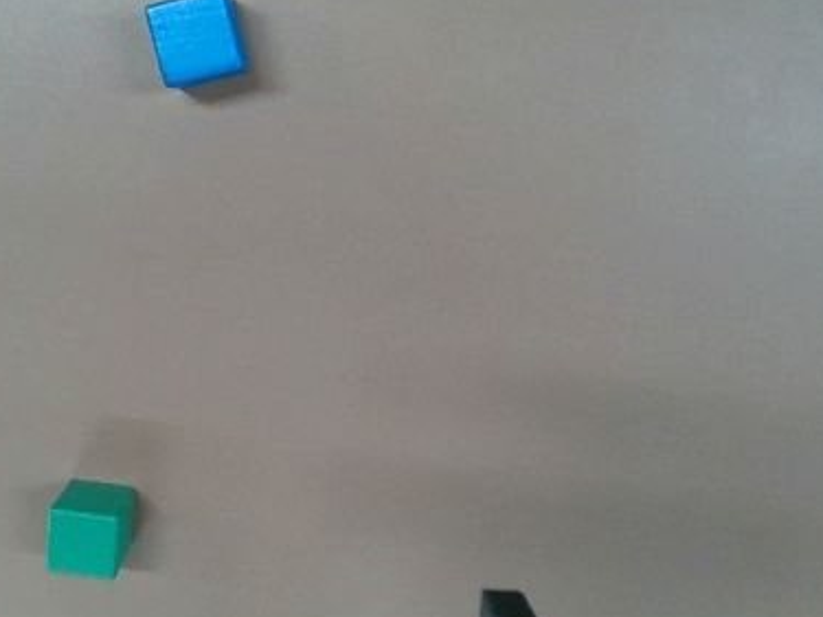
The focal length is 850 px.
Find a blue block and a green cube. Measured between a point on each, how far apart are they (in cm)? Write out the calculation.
Blue block: at (196, 38), depth ≈ 50.1 cm
Green cube: at (93, 530), depth ≈ 55.2 cm
Gap across the image ≈ 31.3 cm
Depth gap = 55.2 - 50.1 = 5.1 cm
Total distance = sqrt(gap across the image^2 + depth gap^2) = sqrt(31.3^2 + 5.1^2) = 31.7 cm
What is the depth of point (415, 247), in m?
0.566
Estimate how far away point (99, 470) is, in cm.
60.2
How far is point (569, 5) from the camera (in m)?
0.533
